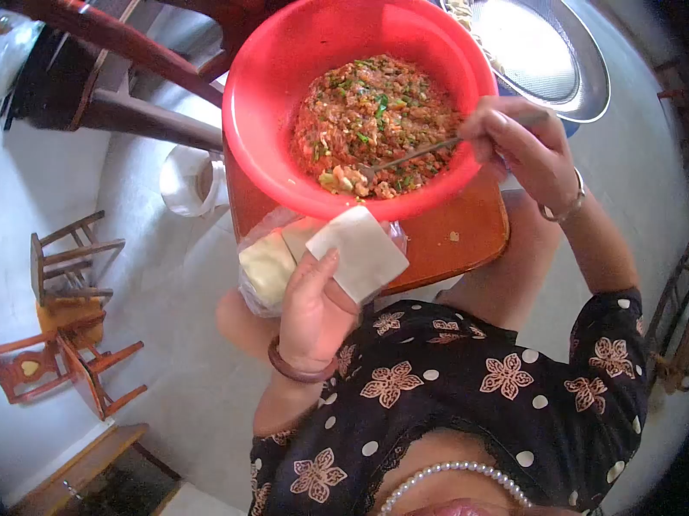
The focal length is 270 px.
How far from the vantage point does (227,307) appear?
0.423 metres

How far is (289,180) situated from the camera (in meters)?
0.303

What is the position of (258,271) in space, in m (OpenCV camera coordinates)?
(-0.103, 0.016, 0.310)

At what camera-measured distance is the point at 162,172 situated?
67.0cm

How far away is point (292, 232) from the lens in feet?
0.991

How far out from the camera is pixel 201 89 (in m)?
0.328

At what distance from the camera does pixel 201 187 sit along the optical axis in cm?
84.9

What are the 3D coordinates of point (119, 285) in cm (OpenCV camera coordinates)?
(-128.7, 17.0, 111.5)

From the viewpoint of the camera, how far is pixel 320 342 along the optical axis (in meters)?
0.247

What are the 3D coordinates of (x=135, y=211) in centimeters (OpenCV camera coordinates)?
(-100.5, -22.3, 97.6)

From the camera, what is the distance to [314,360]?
244 millimetres

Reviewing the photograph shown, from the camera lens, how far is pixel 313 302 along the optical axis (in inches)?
8.86

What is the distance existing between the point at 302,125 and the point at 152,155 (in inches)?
40.97

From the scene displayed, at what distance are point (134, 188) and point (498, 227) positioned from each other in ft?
4.648
